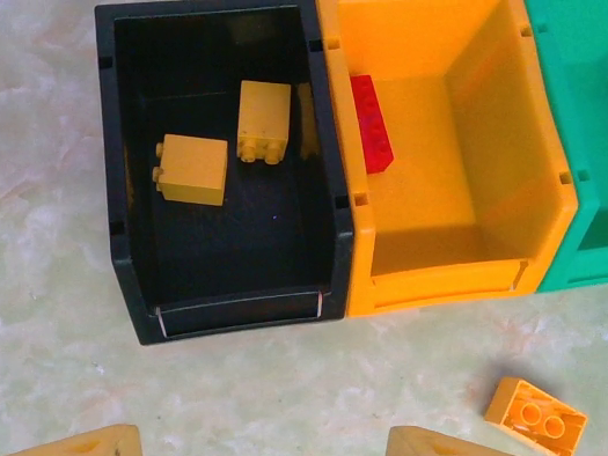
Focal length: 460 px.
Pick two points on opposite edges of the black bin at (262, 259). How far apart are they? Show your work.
Actual size ≈ 11.8 cm
Edge pixels: (106, 176), (339, 158)
Size in pixels = sqrt((339 - 106)^2 + (176 - 158)^2) = 234 px
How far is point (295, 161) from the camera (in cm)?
30.0
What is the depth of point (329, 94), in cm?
23.9
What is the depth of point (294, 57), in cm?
26.6
